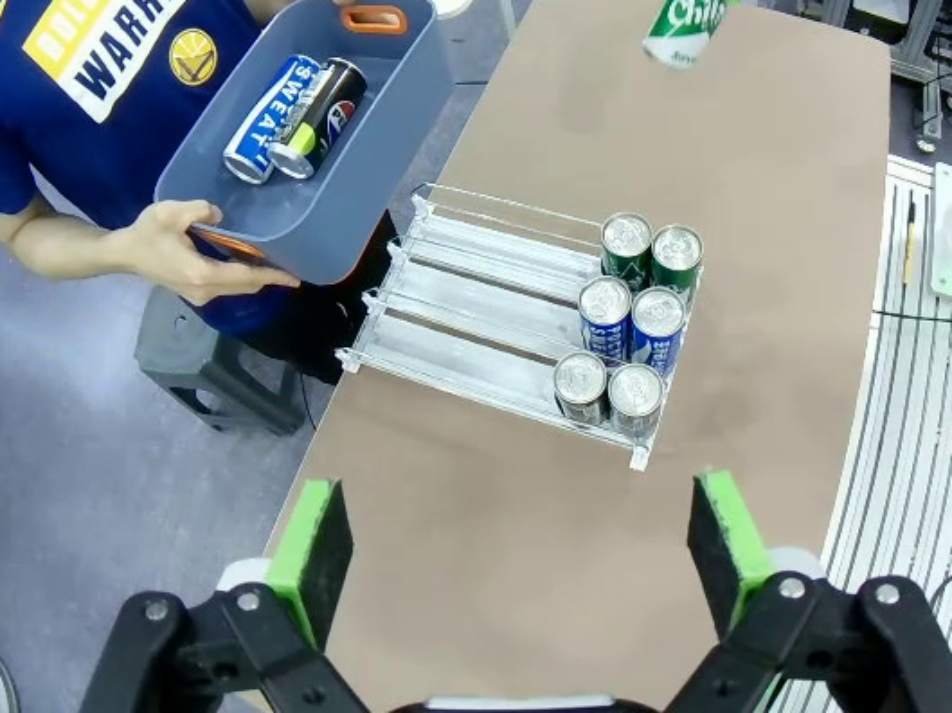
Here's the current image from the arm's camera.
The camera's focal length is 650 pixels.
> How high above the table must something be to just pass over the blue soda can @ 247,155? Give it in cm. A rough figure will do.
Approx. 30 centimetres
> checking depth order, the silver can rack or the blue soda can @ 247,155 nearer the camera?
The blue soda can
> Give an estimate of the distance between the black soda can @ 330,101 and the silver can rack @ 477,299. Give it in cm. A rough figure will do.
Approx. 31 centimetres
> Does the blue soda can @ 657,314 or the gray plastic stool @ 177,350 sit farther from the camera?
The gray plastic stool
